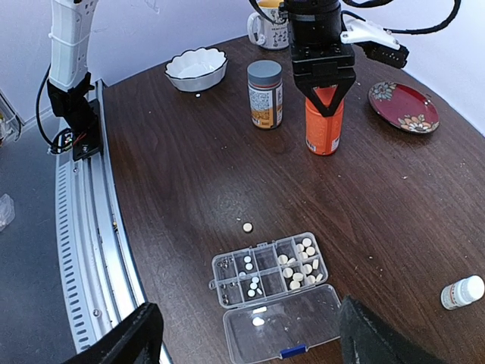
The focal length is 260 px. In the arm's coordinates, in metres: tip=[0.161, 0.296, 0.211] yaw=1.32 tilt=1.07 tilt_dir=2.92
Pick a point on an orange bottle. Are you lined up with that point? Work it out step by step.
Orange bottle: pixel (323, 130)
Spot straight below the gripper: (263, 337)
Offset right in the image: about 0.101 m
Offset up in the image: about 0.256 m
Image right, in the arm's axes = (cos(yaw), sin(yaw)) = (cos(1.32), sin(1.32)) = (0.248, 0.969)
Image up, in the arm's axes = (-sin(yaw), cos(yaw)) = (-0.969, 0.248)
Move = offset right * image right + offset up * image up = 0.101 * (0.248, 0.969) + 0.256 * (-0.969, 0.248) = (-0.223, 0.161) m
Goal = tip + move = (0.161, 0.296) + (-0.223, 0.161) = (-0.062, 0.457) m
Distance to move = sqrt((-0.223)^2 + 0.161^2) = 0.275 m
Lined up (within 0.02 m)? 0.275 >= 0.02, so no
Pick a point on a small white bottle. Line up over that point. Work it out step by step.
Small white bottle: pixel (453, 299)
Spot straight below the gripper: (263, 337)
Offset right in the image: about 0.235 m
Offset up in the image: about 0.000 m
Image right, in the arm's axes = (cos(yaw), sin(yaw)) = (cos(1.32), sin(1.32)) = (0.248, 0.969)
Image up, in the arm's axes = (-sin(yaw), cos(yaw)) = (-0.969, 0.248)
Move = offset right * image right + offset up * image up = 0.235 * (0.248, 0.969) + 0.000 * (-0.969, 0.248) = (0.058, 0.228) m
Goal = tip + move = (0.161, 0.296) + (0.058, 0.228) = (0.219, 0.524) m
Distance to move = sqrt(0.058^2 + 0.228^2) = 0.235 m
Lined up to begin with (within 0.02 m)? 0.235 >= 0.02, so no
